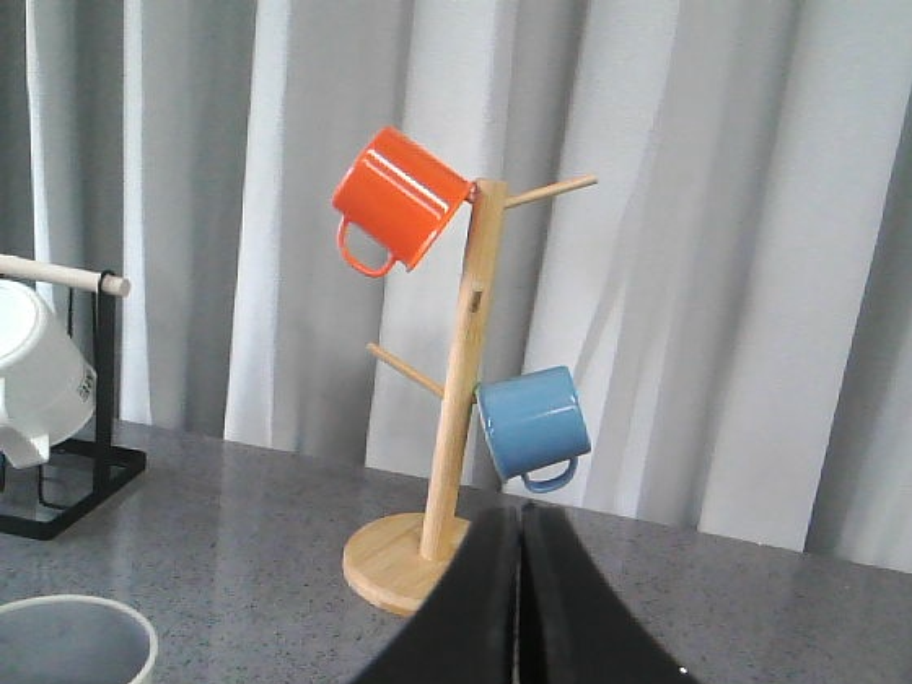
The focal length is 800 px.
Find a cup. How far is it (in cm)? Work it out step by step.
Location: (530, 414)
Opposite edges: (489, 444), (581, 419)
Size in pixels = √((581 − 489)² + (444 − 419)²) = 95 px
True size ≈ 6.6 cm
Depth = focal length × true size / size in pixels = 800 × 6.6 / 95 = 55.6 cm
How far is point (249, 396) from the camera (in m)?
0.747
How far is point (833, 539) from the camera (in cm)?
73.9
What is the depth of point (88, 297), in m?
0.606
